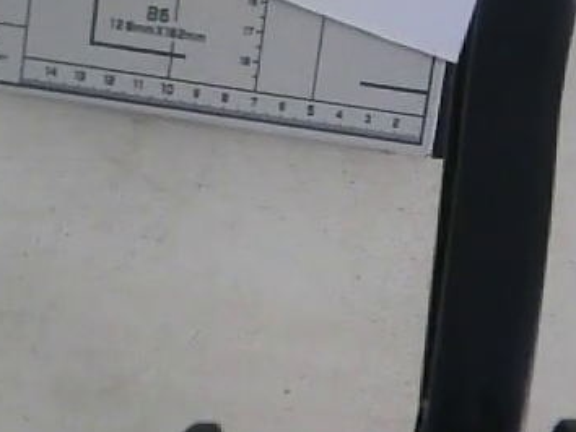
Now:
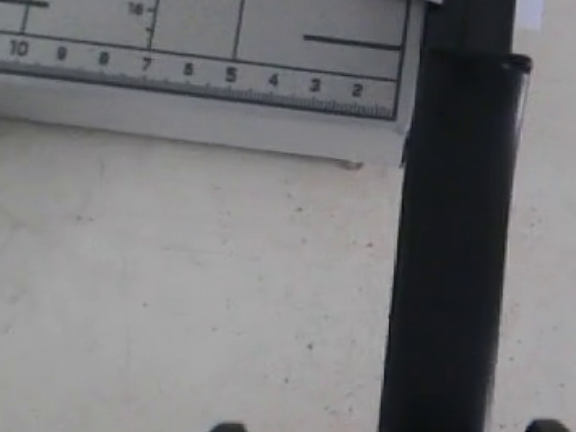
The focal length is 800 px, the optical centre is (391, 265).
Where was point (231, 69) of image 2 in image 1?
[311, 106]
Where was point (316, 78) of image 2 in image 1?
[368, 114]
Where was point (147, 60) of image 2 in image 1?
[254, 99]
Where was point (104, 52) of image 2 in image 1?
[225, 93]
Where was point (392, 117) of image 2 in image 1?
[419, 142]
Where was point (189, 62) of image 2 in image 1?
[282, 101]
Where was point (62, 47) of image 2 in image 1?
[196, 89]
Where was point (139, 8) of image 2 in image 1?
[247, 61]
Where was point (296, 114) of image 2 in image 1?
[355, 139]
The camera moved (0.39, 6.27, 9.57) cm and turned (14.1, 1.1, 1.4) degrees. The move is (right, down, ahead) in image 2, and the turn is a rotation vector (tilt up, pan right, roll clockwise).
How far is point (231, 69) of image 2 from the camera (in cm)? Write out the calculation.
Same point in image 1: (311, 106)
Lens distortion: small
Without the rotation = (311, 106) rotated by (-14.1, -1.1, -1.4) degrees = (296, 307)
Parallax in y = 307 - 69 = 238 px
Pixels from centre = 307 - 265 = 42 px
Depth = (focal length · move down - pixels from centre · move ahead) / parallax = (800 · 6.27 - 42 · 9.57) / 238 = (5016 - 401.94) / 238 = 4614.06 / 238 = 19.4 cm
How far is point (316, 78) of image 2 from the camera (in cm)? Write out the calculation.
Same point in image 1: (368, 114)
Lens distortion: small
Without the rotation = (368, 114) rotated by (-14.1, -1.1, -1.4) degrees = (352, 313)
Parallax in y = 313 - 78 = 235 px
Pixels from centre = 313 - 265 = 48 px
Depth = (focal length · move down - pixels from centre · move ahead) / parallax = (800 · 6.27 - 48 · 9.57) / 235 = (5016 - 459.36) / 235 = 4556.64 / 235 = 19.4 cm
